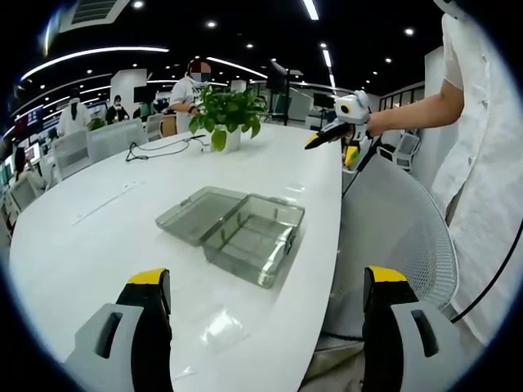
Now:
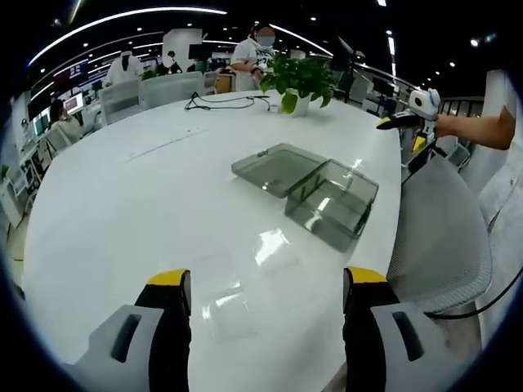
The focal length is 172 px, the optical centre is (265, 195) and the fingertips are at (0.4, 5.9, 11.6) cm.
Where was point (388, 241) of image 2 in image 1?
[328, 263]
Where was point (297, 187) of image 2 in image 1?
[213, 232]
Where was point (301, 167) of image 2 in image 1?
[223, 208]
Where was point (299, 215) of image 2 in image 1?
[221, 259]
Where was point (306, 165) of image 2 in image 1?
[228, 205]
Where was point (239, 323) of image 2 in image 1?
[176, 366]
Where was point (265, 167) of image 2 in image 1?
[188, 216]
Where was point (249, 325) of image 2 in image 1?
[185, 367]
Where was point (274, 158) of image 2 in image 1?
[199, 204]
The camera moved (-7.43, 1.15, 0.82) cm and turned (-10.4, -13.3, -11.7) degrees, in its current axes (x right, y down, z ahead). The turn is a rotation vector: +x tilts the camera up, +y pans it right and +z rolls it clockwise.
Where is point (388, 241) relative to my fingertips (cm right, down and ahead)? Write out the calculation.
Same point in image 1: (328, 263)
Lens distortion: too large to triangulate
Estimated depth ≈ 23.3 cm
Right of the camera ≈ 21.2 cm
Down from the camera ≈ 8.0 cm
Offset = (right, down, depth) − fingertips = (21.2, 8.0, 23.3) − (0.4, 5.9, 11.6) = (20.8, 2.1, 11.7) cm
Between the fingers? no
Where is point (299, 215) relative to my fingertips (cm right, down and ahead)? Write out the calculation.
Same point in image 1: (221, 259)
Lens distortion: too large to triangulate
Estimated depth ≈ 23.7 cm
Right of the camera = (x − centre x) × depth / focal length = (299 − 265) × 23.7 / 172 = 4.7 cm
Down from the camera = (y − centre y) × depth / focal length = (215 − 195) × 23.7 / 172 = 2.8 cm
Offset = (right, down, depth) − fingertips = (4.7, 2.8, 23.7) − (0.4, 5.9, 11.6) = (4.3, -3.1, 12.1) cm
Between the fingers? no
